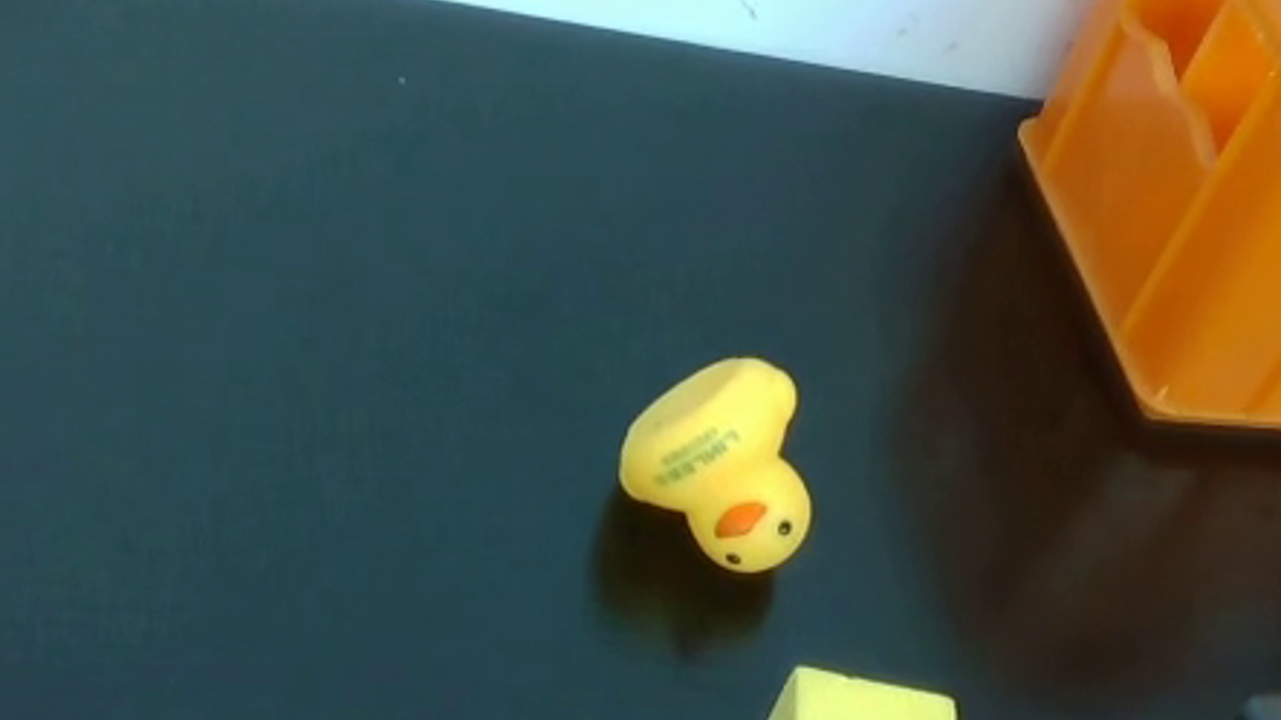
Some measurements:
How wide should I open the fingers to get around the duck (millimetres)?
49 millimeters wide.
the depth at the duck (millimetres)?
Approximately 421 millimeters.
